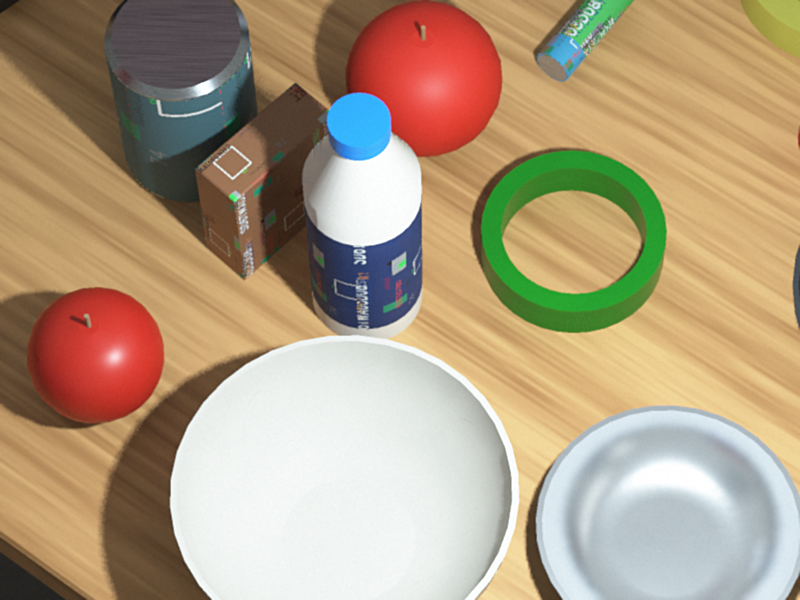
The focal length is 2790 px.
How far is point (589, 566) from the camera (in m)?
1.388
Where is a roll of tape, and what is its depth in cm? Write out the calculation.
Location: (583, 179)
Endpoints: (481, 241), (665, 241)
Size in pixels = 665 − 481 = 184 px
Actual size ≈ 9.6 cm
Distance = focal length × actual size ÷ size in pixels = 2790 × 9.6 ÷ 184 = 145.6 cm
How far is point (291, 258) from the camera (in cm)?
148.1
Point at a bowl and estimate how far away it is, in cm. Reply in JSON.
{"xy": [669, 511], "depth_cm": 140.4}
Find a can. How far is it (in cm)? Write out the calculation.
Location: (178, 86)
Endpoints: (115, 106), (255, 90)
Size in pixels = √((255 − 115)² + (106 − 90)²) = 141 px
Actual size ≈ 7.3 cm
Distance = focal length × actual size ÷ size in pixels = 2790 × 7.3 ÷ 141 = 144.4 cm
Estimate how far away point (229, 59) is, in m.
1.410
